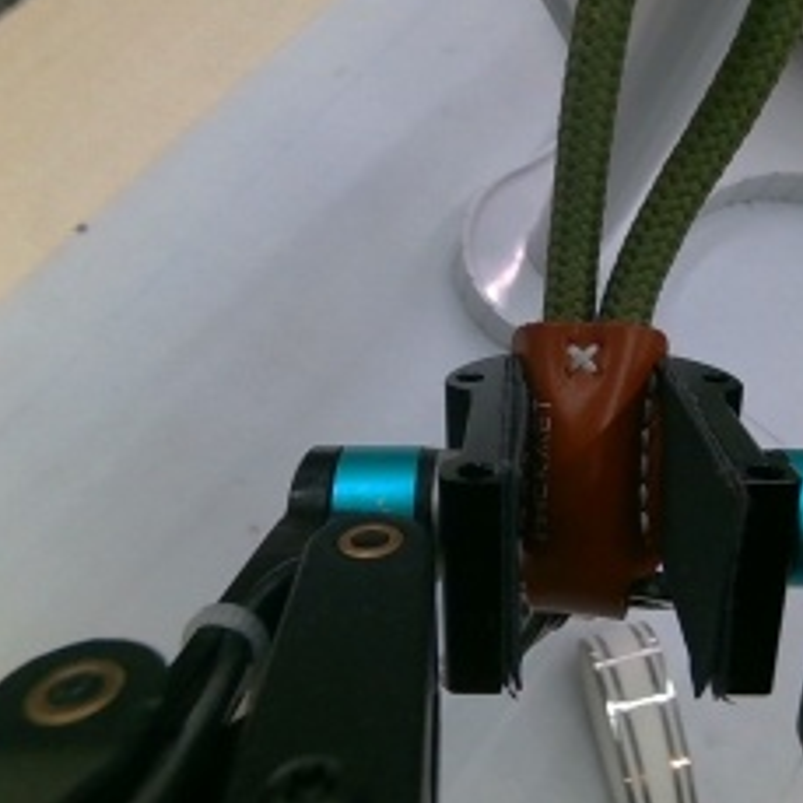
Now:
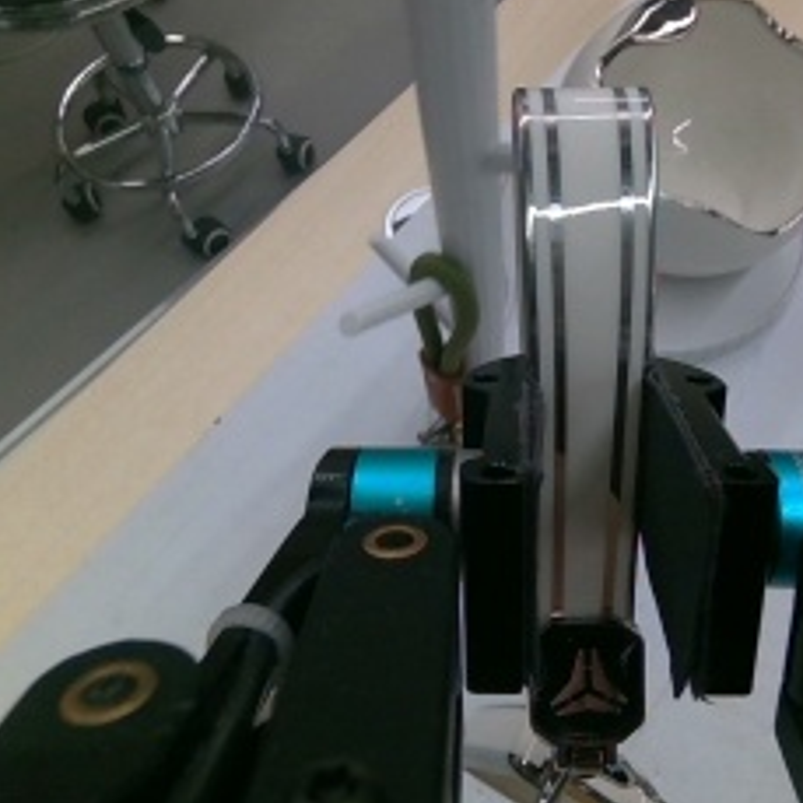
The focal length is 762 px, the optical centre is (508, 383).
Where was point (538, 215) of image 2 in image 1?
moved
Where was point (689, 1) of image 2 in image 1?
out of view
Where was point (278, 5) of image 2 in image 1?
out of view
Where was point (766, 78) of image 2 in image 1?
out of view
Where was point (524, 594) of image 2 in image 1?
on the gripper
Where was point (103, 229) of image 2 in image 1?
out of view
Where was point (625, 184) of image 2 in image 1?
moved
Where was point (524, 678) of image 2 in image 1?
on the gripper
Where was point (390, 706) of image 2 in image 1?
on the gripper
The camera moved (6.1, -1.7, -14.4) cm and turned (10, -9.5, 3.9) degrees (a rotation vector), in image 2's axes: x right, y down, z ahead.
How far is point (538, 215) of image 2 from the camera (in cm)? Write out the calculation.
Same point in image 1: it moved, so can't triangulate
Estimated depth ≈ 9.0 cm
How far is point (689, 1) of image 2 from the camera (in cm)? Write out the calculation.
Same point in image 1: out of view, so can't triangulate
Estimated depth ≈ 33.2 cm
